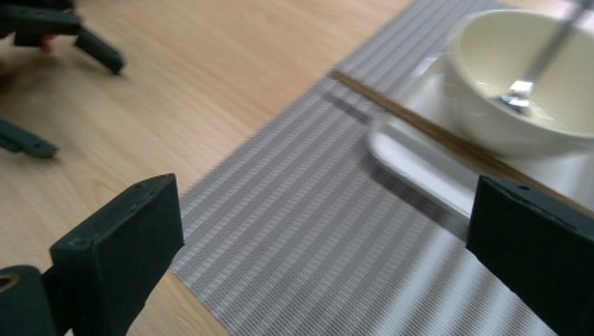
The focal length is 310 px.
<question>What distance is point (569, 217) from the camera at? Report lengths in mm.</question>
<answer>68 mm</answer>
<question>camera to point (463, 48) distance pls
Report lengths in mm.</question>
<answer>231 mm</answer>
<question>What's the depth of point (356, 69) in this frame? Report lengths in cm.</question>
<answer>28.9 cm</answer>
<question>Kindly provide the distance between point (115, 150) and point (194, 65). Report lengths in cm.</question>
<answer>10.8 cm</answer>
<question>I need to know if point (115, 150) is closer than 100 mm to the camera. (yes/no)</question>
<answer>No</answer>
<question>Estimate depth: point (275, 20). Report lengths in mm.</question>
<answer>327 mm</answer>
